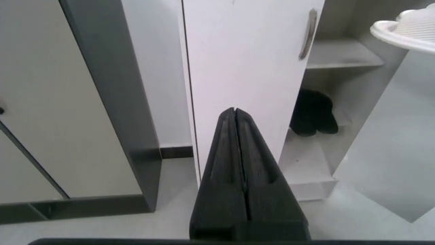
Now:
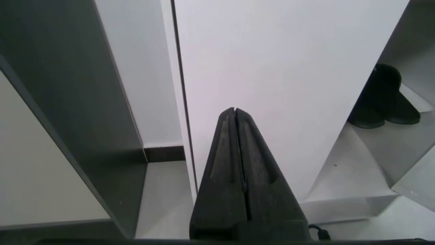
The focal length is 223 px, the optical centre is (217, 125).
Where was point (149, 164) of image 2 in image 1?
[163, 160]
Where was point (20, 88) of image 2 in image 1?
[109, 117]
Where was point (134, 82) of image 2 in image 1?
[156, 101]
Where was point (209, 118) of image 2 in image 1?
[207, 131]
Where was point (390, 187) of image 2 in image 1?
[331, 175]
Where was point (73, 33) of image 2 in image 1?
[126, 79]
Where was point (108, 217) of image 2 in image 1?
[140, 193]
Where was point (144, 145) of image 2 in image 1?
[160, 146]
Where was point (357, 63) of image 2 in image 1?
[285, 103]
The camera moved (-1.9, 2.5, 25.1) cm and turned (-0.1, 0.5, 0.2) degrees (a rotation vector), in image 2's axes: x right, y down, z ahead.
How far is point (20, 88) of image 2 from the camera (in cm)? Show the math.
In image 1: (109, 117)
Lens distortion: small
Without the rotation = (109, 117) rotated by (0.1, -0.5, -0.2) degrees = (107, 117)
Disparity in x = 107 - 20 = 87 px
Pixels from centre = 107 - 217 = -110 px
Depth = (focal length * move right - pixels from centre * move ahead) / disparity = (223 * (-1.9) - (-110) * 25.1) / 87 = (-423.7 - (-2761)) / 87 = 2337.3 / 87 = 26.9 cm
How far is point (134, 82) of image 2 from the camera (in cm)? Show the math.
In image 1: (156, 101)
Lens distortion: small
Without the rotation = (156, 101) rotated by (0.1, -0.5, -0.2) degrees = (154, 101)
Disparity in x = 154 - 134 = 20 px
Pixels from centre = 154 - 217 = -63 px
Depth = (focal length * move right - pixels from centre * move ahead) / disparity = (223 * (-1.9) - (-63) * 25.1) / 20 = (-423.7 - (-1581.3)) / 20 = 1157.6 / 20 = 57.9 cm
